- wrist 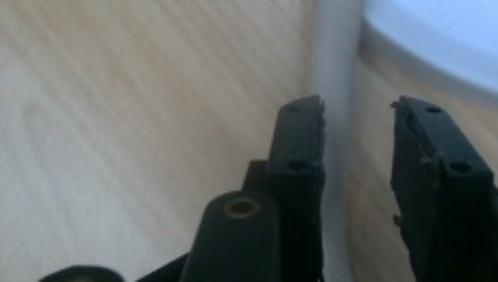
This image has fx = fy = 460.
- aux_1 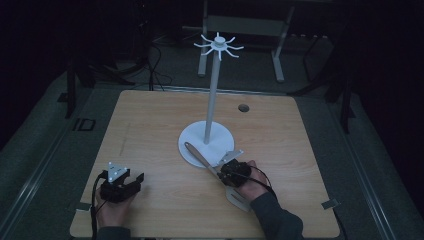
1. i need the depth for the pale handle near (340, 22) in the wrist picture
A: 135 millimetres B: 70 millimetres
A
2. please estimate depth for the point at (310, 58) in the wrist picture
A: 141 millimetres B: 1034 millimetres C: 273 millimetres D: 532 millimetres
A
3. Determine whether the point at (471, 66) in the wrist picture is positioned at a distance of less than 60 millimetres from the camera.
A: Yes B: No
B
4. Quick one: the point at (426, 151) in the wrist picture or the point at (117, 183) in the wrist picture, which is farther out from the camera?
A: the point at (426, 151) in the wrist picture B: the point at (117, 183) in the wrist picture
B
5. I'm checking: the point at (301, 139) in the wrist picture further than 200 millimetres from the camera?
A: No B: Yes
A
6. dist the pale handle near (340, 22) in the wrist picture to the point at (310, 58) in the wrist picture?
14 millimetres
